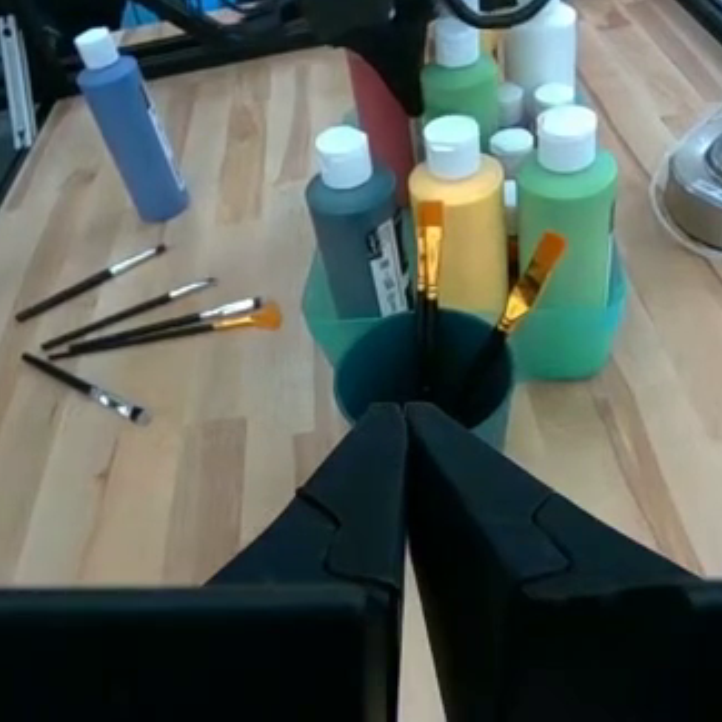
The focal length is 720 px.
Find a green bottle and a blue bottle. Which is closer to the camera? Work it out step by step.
Green bottle: at (456, 78), depth: about 45.4 cm
Blue bottle: at (112, 78), depth: about 55.6 cm
Compare the depths: 45.4 < 55.6
Closer to the camera: green bottle
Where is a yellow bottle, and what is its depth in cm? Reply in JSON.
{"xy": [456, 178], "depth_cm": 36.0}
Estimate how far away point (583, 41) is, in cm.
74.4
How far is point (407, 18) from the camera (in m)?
0.431
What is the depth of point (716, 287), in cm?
46.9
